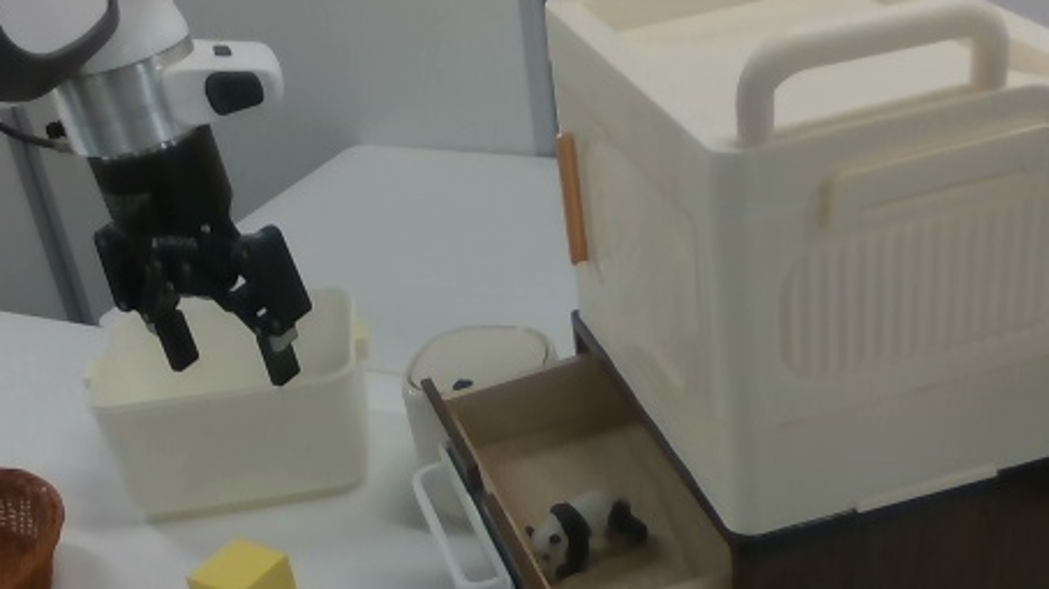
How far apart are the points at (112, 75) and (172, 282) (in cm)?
15.2
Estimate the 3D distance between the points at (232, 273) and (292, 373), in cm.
7.2
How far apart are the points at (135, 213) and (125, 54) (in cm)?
9.6
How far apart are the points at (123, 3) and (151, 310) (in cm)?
21.6
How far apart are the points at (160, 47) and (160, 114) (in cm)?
3.7
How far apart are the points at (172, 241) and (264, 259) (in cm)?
7.0
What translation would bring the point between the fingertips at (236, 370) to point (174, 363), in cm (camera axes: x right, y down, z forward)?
-4.4, -0.6, 1.3
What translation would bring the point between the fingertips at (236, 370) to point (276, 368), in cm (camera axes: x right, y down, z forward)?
3.3, 0.1, -4.0
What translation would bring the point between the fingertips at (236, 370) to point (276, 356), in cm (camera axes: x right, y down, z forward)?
3.3, -0.6, -4.2
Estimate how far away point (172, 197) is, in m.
0.822
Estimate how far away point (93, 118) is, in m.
0.789
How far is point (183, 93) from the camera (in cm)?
79.4
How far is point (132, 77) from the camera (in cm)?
77.8
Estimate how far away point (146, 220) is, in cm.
82.8
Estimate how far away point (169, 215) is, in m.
0.827
